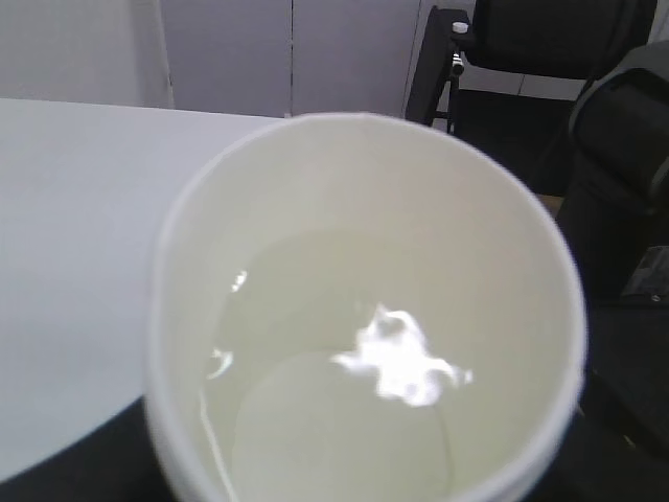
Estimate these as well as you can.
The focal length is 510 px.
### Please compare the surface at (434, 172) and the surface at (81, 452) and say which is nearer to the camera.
Pretty sure it's the surface at (81, 452).

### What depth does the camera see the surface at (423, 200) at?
11.4 centimetres.

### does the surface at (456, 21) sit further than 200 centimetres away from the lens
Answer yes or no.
no

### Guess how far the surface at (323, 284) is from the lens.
Around 12.9 centimetres.

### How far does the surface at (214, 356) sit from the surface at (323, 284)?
About 3.5 centimetres.

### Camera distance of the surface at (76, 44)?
Around 113.0 centimetres.

